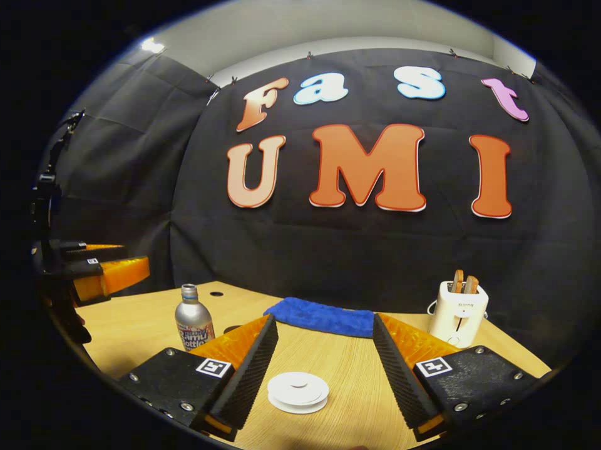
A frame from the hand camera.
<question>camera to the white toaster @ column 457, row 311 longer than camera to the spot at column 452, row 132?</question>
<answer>No.</answer>
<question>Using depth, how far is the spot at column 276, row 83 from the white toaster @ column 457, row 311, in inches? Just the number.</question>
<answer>51.2</answer>
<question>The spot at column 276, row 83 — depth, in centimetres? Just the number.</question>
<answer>82.4</answer>
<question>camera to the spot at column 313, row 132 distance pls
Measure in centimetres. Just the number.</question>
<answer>68.7</answer>
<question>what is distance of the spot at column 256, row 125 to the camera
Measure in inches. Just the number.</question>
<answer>32.7</answer>
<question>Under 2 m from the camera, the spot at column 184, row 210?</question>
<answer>Yes.</answer>
